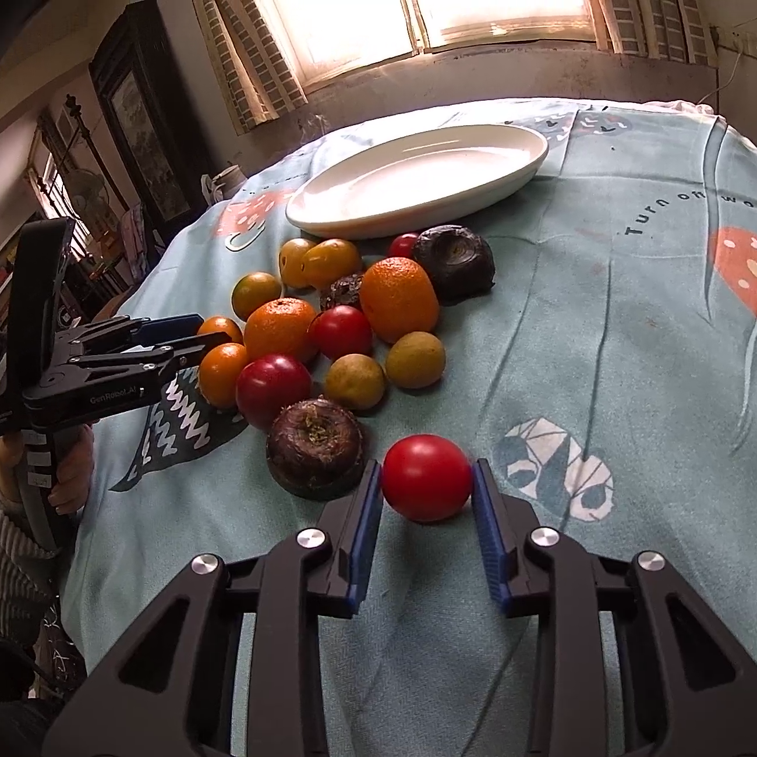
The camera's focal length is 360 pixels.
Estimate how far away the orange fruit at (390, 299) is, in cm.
18.0
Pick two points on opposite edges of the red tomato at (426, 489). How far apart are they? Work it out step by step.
Actual size: about 3.0 cm
Endpoints: (426, 434), (426, 522)
Size in pixels = 522 - 434 = 88 px
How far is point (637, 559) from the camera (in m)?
0.063
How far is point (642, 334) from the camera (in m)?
0.142
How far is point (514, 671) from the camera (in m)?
0.080
